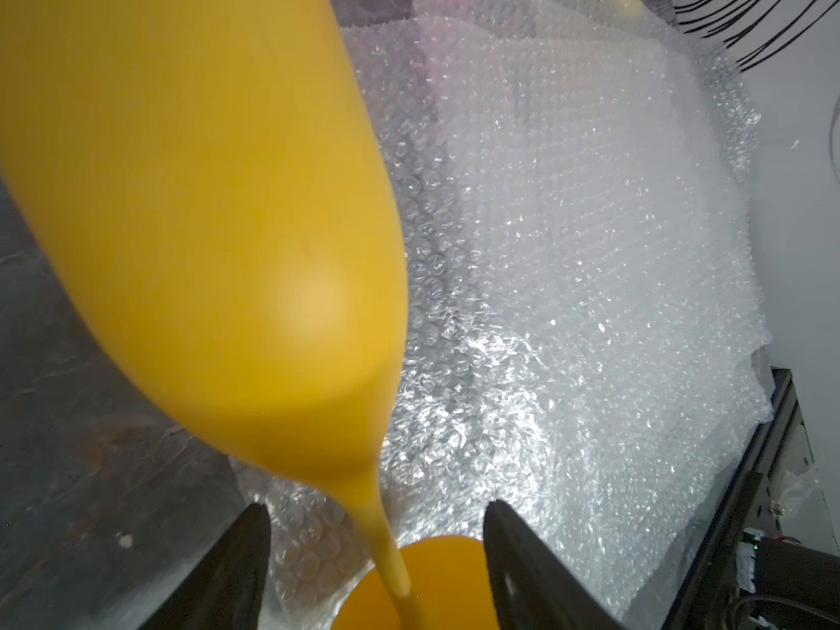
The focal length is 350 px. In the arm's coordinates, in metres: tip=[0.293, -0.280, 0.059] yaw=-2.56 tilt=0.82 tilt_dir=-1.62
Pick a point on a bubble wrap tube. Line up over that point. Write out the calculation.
Bubble wrap tube: pixel (583, 399)
Spot straight below the gripper: (310, 475)
Offset right in the picture ≈ 0.175 m
Offset up in the picture ≈ 0.020 m
Picture right, in the arm's axes = (cos(yaw), sin(yaw)) = (cos(-2.56), sin(-2.56)) = (-0.836, -0.549)
Picture up, in the arm's axes = (-sin(yaw), cos(yaw)) = (0.549, -0.836)
Move = offset right · picture right + offset up · picture up = 0.175 · (-0.836, -0.549) + 0.020 · (0.549, -0.836) = (-0.135, -0.113) m
Goal = tip + move = (0.293, -0.280) + (-0.135, -0.113) = (0.158, -0.393) m
Distance to move = √((-0.135)² + (-0.113)²) = 0.176 m
Already lined up (within 0.02 m)? 0.176 ≥ 0.02, so no
